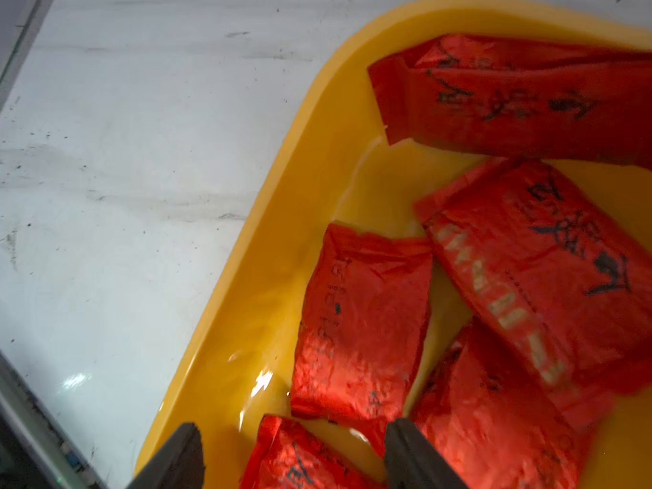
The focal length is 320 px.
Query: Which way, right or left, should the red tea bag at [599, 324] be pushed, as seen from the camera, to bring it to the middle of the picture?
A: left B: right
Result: A
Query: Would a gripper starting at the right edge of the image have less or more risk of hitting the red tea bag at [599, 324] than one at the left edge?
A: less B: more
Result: B
